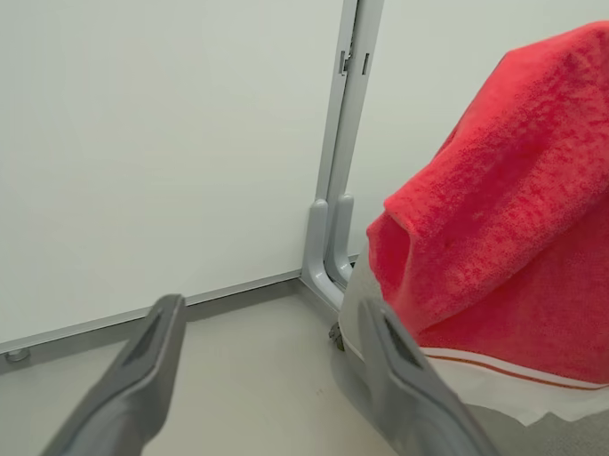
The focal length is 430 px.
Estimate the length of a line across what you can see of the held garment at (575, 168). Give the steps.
True size ≈ 18.9 cm
Edge pixels: (546, 385), (595, 23)
Size in pixels = sqrt((595 - 546)^2 + (385 - 23)^2) = 365 px
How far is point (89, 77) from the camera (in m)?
0.546
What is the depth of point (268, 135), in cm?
72.1
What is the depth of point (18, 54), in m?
0.494
